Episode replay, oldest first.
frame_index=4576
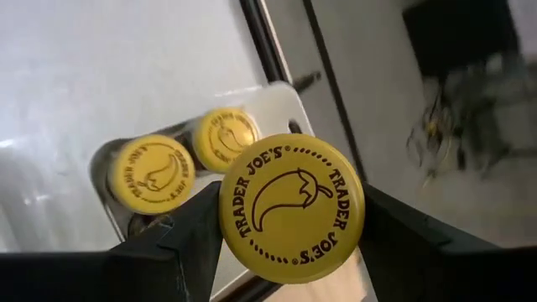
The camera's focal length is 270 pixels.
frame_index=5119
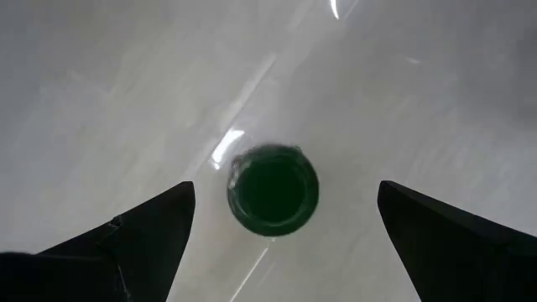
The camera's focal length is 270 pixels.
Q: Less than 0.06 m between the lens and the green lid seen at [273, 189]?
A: No
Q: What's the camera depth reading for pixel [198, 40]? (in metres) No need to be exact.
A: 0.24 m
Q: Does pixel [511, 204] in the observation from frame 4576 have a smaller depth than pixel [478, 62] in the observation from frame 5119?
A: No
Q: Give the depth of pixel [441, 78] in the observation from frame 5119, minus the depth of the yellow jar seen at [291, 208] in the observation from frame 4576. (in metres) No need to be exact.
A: 0.16 m
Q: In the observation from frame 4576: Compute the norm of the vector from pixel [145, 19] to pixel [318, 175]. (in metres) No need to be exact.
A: 0.28 m
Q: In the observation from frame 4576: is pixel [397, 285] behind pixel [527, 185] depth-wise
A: No
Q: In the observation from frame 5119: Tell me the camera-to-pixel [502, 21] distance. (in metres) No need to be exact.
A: 0.25 m
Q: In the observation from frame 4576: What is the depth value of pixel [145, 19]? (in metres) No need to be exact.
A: 0.29 m
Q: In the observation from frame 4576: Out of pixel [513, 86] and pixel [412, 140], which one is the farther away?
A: Pixel [513, 86]
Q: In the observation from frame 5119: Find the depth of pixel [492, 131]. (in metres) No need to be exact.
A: 0.24 m
